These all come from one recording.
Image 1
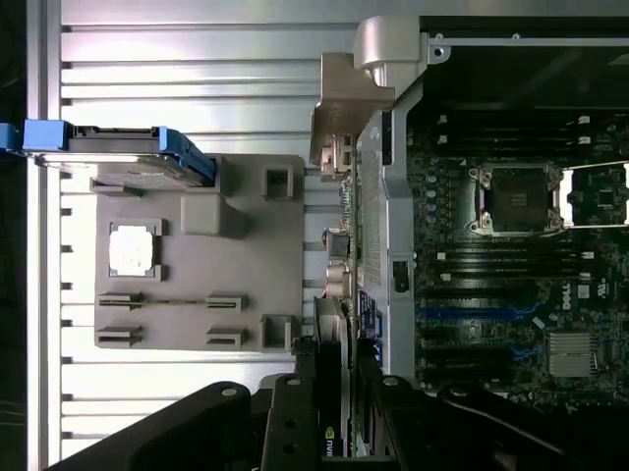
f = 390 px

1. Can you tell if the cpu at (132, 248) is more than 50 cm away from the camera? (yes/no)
no
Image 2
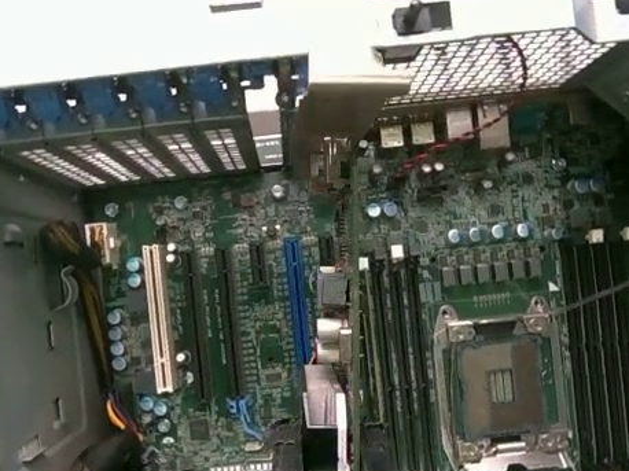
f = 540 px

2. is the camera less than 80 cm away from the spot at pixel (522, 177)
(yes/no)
yes
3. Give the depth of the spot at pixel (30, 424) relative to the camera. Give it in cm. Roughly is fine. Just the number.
23
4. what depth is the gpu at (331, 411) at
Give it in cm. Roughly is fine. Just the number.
14
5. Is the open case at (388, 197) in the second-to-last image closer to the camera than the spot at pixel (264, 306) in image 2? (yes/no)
yes
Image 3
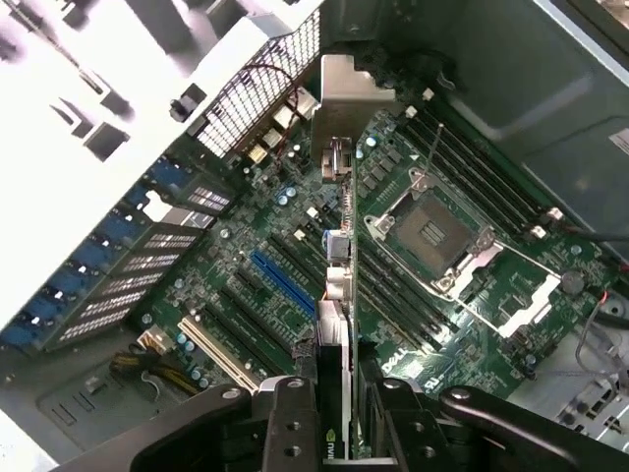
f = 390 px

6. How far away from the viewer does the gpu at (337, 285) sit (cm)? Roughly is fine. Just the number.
16
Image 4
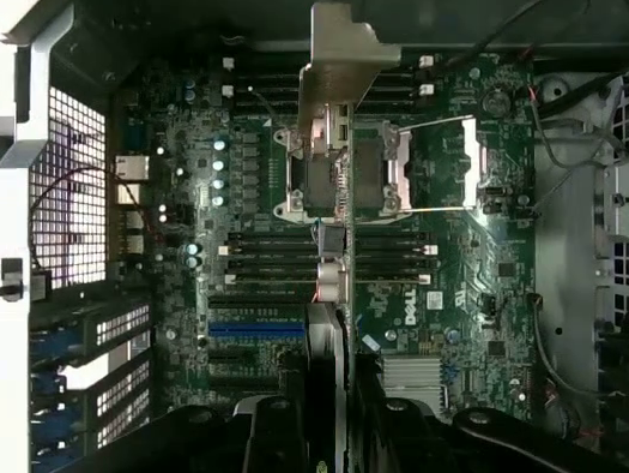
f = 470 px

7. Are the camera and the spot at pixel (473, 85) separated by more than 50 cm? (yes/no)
no
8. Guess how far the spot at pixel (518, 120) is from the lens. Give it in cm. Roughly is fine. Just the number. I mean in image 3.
28
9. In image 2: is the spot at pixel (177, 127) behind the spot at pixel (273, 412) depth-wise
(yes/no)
no
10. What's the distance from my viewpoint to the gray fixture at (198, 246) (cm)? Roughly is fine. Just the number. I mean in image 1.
41
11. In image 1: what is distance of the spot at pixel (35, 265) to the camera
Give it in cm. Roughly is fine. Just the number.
41
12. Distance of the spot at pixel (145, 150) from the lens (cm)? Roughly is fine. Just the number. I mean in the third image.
18
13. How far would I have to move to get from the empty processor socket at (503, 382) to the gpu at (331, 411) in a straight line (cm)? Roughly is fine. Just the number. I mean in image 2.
21
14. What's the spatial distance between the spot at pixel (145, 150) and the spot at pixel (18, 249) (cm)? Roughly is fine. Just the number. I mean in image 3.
25
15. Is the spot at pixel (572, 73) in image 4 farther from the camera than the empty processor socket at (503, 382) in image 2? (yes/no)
yes
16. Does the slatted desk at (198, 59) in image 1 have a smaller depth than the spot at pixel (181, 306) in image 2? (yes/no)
no
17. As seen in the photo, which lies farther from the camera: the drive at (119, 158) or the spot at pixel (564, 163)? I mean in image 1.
spot at pixel (564, 163)
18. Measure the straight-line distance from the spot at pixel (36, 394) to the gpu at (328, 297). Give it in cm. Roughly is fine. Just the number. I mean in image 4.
17
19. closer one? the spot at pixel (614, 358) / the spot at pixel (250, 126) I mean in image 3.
spot at pixel (250, 126)
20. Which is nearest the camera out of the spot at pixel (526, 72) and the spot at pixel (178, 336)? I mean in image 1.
spot at pixel (526, 72)
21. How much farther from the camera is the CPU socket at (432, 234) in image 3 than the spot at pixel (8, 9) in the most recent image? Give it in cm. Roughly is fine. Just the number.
12
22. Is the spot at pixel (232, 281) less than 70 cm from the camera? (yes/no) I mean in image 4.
yes
